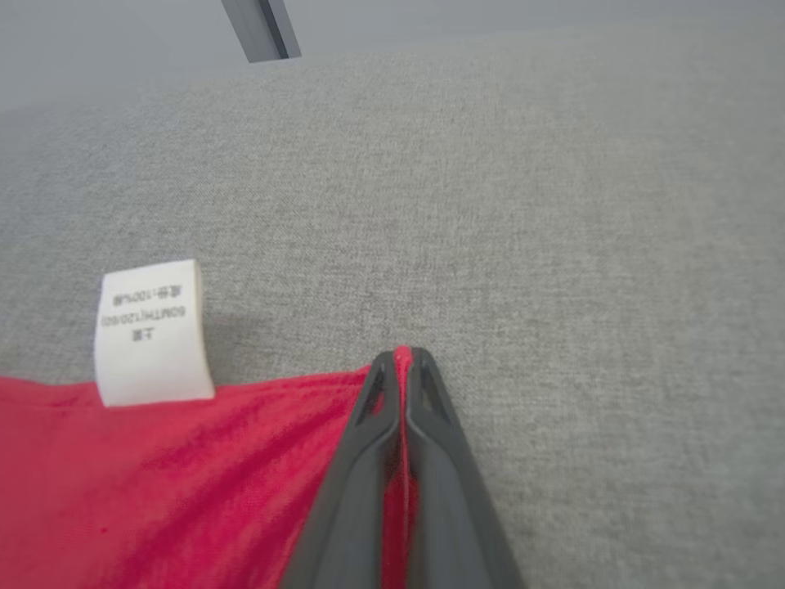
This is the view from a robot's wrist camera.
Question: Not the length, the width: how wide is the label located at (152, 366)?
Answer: Around 2.4 cm, I'd say.

